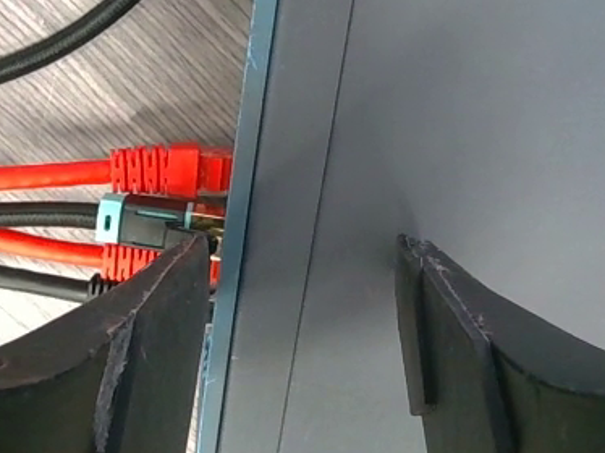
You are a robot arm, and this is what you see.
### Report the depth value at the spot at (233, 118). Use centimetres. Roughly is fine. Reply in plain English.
The depth at the spot at (233, 118) is 18cm.

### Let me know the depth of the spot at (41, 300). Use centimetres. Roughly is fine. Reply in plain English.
Seen from the camera, the spot at (41, 300) lies at a depth of 19cm.

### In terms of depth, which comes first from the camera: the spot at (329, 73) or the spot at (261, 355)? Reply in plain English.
Checking the spot at (329, 73) against the spot at (261, 355), the one with less depth is the spot at (329, 73).

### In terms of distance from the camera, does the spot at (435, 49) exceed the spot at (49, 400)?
yes

